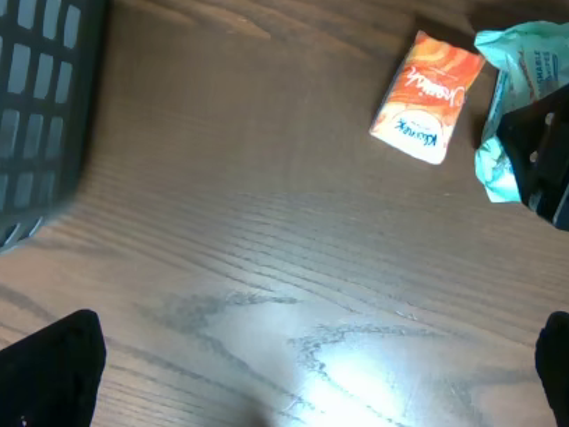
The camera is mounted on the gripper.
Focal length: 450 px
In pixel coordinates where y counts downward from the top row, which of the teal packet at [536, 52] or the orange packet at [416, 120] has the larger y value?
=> the orange packet
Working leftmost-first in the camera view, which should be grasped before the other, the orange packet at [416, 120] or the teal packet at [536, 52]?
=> the orange packet
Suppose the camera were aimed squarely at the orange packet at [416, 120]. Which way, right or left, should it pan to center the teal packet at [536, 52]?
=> right
